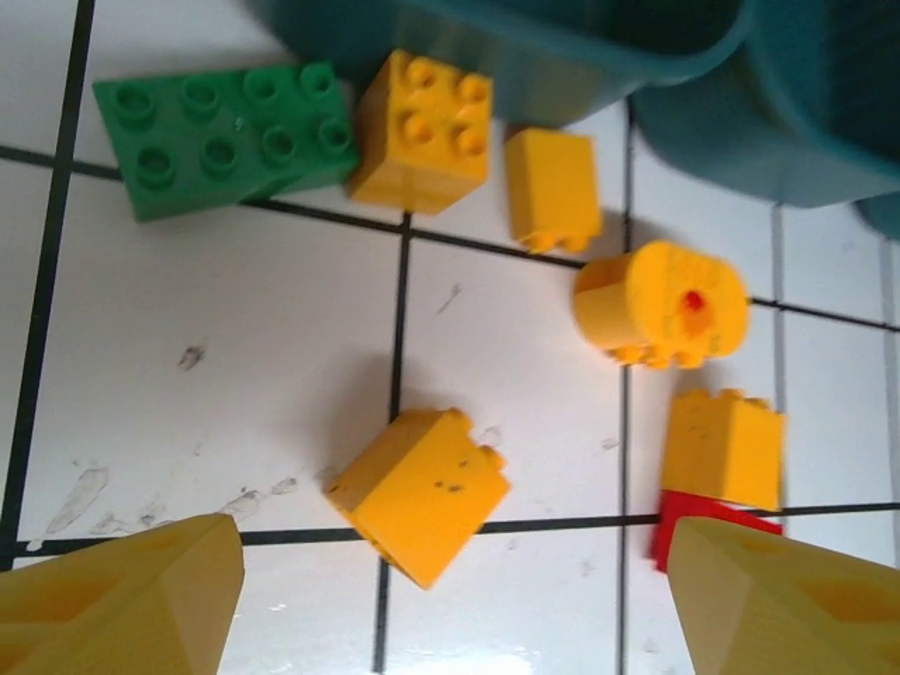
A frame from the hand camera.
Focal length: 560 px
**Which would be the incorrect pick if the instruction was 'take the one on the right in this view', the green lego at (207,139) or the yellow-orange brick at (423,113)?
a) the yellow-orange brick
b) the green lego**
b

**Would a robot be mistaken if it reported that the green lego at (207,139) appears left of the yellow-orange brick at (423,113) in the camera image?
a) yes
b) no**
b

